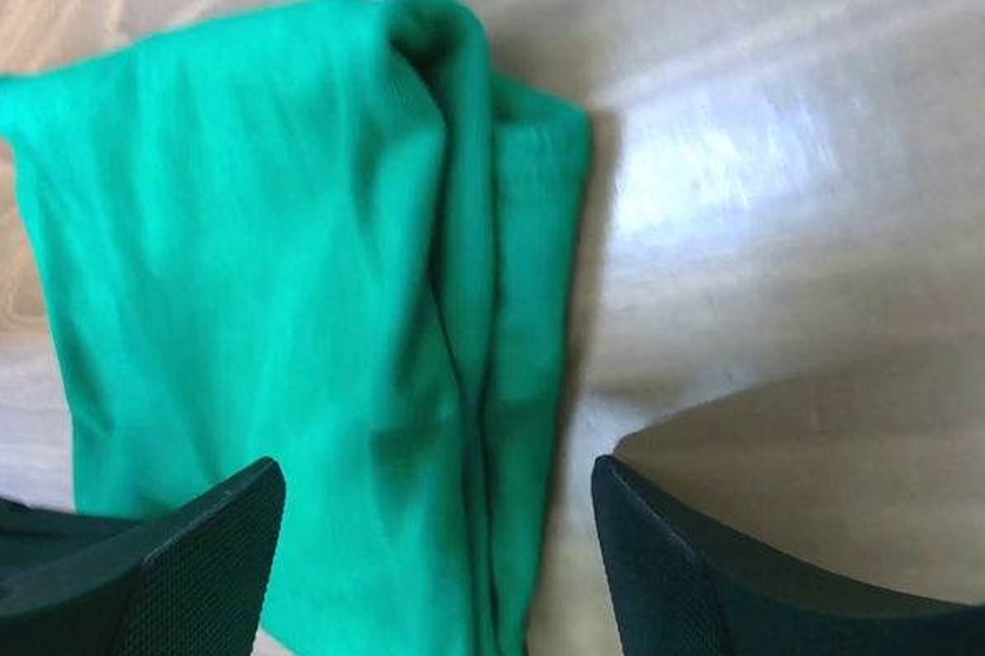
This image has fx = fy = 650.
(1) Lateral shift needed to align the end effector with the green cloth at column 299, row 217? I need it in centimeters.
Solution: 3.6 cm left
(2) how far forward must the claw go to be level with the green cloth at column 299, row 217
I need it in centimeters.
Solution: 6.4 cm
